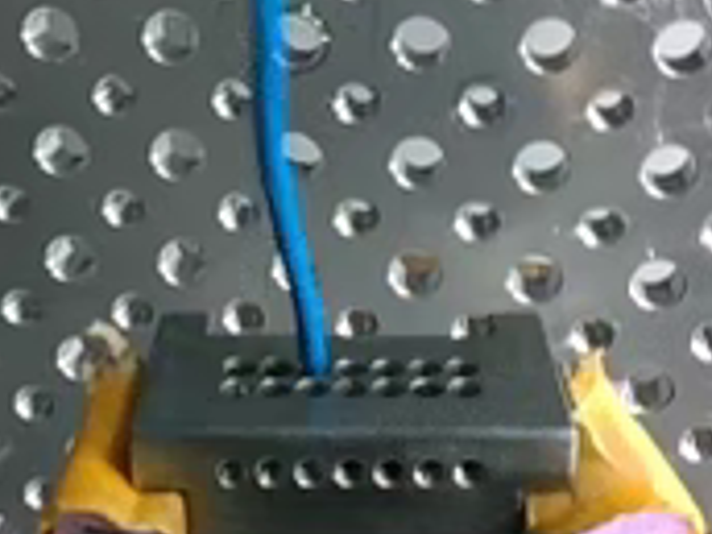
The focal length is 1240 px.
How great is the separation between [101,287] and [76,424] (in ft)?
0.096

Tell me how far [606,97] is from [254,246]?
0.063 m

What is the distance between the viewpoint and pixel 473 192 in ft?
0.668

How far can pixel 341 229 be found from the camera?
209mm

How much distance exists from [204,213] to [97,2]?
0.128ft

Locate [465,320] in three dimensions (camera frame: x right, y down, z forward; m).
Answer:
(0.019, 0.009, 0.212)

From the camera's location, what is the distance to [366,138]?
0.661 ft

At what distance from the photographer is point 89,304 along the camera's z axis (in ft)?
0.721

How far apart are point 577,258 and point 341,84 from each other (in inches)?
1.91

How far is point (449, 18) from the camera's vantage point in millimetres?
192

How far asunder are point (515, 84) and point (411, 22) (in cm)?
1.9

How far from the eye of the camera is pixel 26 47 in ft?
0.659

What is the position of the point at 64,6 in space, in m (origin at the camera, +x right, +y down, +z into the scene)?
(-0.047, -0.042, 0.197)

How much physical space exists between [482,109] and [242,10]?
42mm

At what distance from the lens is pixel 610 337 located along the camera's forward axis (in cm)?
21.4

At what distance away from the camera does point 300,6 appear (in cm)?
19.4

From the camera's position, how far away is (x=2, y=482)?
238mm

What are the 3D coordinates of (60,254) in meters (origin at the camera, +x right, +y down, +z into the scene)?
(-0.052, -0.002, 0.217)
